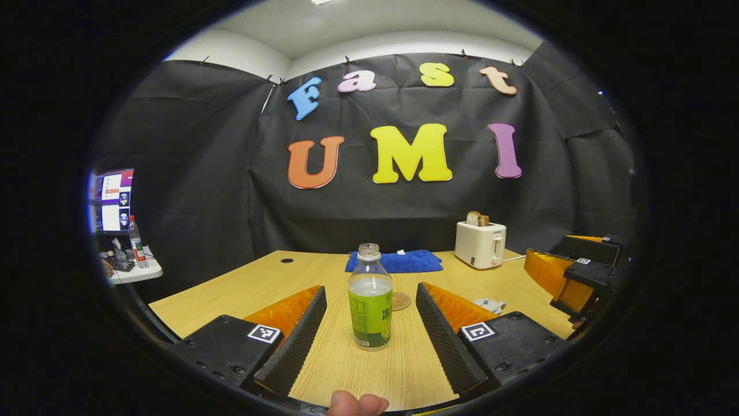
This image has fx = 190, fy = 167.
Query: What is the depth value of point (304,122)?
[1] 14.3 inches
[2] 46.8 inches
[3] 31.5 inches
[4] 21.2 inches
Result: [3]
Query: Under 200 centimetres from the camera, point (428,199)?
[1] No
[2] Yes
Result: [2]
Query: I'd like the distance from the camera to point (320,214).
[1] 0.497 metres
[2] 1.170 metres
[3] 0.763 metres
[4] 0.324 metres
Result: [3]
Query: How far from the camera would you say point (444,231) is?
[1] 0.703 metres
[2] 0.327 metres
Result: [1]
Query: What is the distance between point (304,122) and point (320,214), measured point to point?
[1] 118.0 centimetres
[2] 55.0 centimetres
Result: [2]
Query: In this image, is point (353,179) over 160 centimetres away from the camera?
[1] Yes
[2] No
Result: [2]
